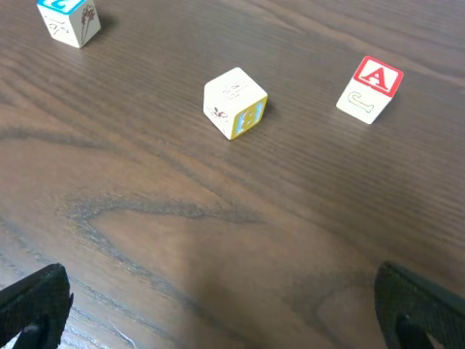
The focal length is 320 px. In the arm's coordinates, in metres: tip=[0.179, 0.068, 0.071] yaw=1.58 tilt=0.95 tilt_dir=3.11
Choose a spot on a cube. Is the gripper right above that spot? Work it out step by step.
Cube: pixel (235, 97)
Spot straight below the gripper: (208, 315)
Error right in the picture ≈ 0.013 m
Error up in the picture ≈ 0.125 m
Picture right, in the arm's axes = (cos(yaw), sin(yaw)) = (cos(1.58), sin(1.58)) = (-0.009, 1.000)
Picture up, in the arm's axes = (-sin(yaw), cos(yaw)) = (-1.000, -0.009)
Move = error right × picture right + error up × picture up = 0.013 × (-0.009, 1.000) + 0.125 × (-1.000, -0.009) = (-0.125, 0.012) m
Target = tip + move = (0.179, 0.068) + (-0.125, 0.012) = (0.054, 0.080) m
Length of the move = √((-0.125)² + 0.012²) = 0.126 m
Lined up (within 0.02 m)? 0.126 ≥ 0.02, so no
